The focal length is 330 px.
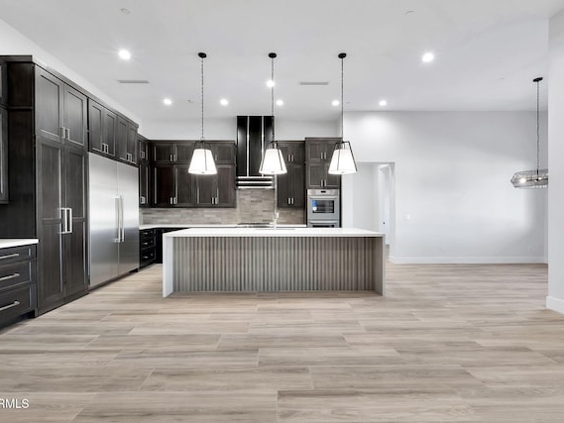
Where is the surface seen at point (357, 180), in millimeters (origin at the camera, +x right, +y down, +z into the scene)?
(2339, -957, 10409)

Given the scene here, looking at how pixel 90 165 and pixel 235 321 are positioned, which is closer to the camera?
pixel 235 321

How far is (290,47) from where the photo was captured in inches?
168

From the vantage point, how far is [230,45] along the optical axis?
4.19 meters

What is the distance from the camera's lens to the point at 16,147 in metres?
3.32

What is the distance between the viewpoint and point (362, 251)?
180 inches

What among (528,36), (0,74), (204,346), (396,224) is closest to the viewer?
(204,346)

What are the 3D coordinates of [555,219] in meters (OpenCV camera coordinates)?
(3.01, 0.09, 3.73)

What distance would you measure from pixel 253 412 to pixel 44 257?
9.54 ft

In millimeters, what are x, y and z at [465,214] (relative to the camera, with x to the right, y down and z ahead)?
(3851, 63, 7079)

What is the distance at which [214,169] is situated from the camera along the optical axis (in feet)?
13.3

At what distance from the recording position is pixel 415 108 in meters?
6.88

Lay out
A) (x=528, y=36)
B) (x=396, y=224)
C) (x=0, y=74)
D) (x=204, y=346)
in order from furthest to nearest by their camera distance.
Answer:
(x=396, y=224), (x=528, y=36), (x=0, y=74), (x=204, y=346)

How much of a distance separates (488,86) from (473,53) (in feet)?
4.81

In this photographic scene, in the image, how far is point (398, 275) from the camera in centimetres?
575

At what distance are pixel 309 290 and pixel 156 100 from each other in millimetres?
4607

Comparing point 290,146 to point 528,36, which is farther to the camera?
point 290,146

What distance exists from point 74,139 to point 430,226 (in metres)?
6.54

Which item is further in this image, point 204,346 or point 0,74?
point 0,74

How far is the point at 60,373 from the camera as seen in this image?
7.26ft

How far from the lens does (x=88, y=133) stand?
4.34 meters

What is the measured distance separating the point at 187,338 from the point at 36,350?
1.16m

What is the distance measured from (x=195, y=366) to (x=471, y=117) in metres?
7.30
